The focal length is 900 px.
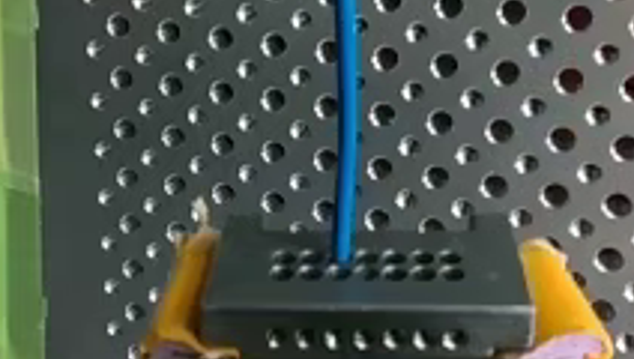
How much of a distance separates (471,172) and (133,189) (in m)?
0.133

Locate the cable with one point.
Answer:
(345, 10)

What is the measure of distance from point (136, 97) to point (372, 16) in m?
0.098

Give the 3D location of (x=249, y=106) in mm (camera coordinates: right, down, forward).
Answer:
(-24, -26, 323)

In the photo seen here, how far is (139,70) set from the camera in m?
0.332

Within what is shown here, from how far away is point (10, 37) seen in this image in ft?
1.130

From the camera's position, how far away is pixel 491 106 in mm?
293

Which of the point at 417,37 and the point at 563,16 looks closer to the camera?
the point at 563,16

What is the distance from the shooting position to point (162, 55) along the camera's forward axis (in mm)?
326

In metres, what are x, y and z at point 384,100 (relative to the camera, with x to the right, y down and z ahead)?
(0.023, -0.027, 0.305)

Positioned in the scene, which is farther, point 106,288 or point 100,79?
point 106,288

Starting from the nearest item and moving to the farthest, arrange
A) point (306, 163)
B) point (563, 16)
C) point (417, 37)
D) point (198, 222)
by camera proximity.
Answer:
point (563, 16) → point (417, 37) → point (306, 163) → point (198, 222)

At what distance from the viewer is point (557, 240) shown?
30.5 cm

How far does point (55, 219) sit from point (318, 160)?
0.119m

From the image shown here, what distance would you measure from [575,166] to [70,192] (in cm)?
19.7

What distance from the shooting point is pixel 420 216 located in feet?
1.045

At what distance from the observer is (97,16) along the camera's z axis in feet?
1.078

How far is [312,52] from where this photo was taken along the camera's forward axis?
1.008ft

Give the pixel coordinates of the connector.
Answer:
(369, 300)
